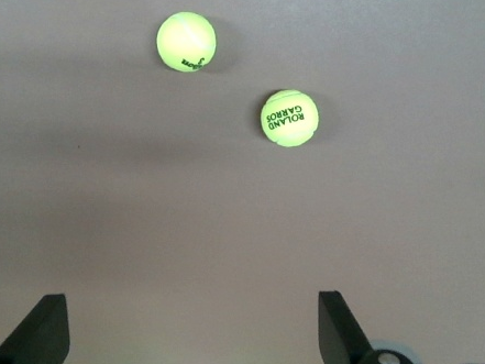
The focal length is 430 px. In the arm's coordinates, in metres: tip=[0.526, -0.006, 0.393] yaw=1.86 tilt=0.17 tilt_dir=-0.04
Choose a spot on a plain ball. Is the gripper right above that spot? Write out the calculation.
Plain ball: pixel (186, 41)
Going straight down, the gripper lands at: (226, 107)
Gap right in the picture ≈ -0.042 m
Gap up in the picture ≈ 0.086 m
Picture right, in the arm's axes = (cos(yaw), sin(yaw)) = (cos(1.86), sin(1.86)) = (-0.285, 0.958)
Picture up, in the arm's axes = (-sin(yaw), cos(yaw)) = (-0.958, -0.285)
Move = gap right × picture right + gap up × picture up = -0.042 × (-0.285, 0.958) + 0.086 × (-0.958, -0.285) = (-0.070, -0.065) m
Goal = tip + move = (0.526, -0.006) + (-0.070, -0.065) = (0.456, -0.071) m
Distance to move = √((-0.070)² + (-0.065)²) = 0.096 m
Lined up (within 0.02 m)? 0.096 ≥ 0.02, so no
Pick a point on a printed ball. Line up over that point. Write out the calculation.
Printed ball: pixel (288, 117)
Going straight down, the gripper lands at: (226, 107)
Gap right in the picture ≈ 0.072 m
Gap up in the picture ≈ -0.001 m
Picture right, in the arm's axes = (cos(yaw), sin(yaw)) = (cos(1.86), sin(1.86)) = (-0.285, 0.958)
Picture up, in the arm's axes = (-sin(yaw), cos(yaw)) = (-0.958, -0.285)
Move = gap right × picture right + gap up × picture up = 0.072 × (-0.285, 0.958) + (-0.001) × (-0.958, -0.285) = (-0.020, 0.069) m
Goal = tip + move = (0.526, -0.006) + (-0.020, 0.069) = (0.506, 0.063) m
Distance to move = √((-0.020)² + 0.069²) = 0.072 m
Already lined up (within 0.02 m)? 0.072 ≥ 0.02, so no
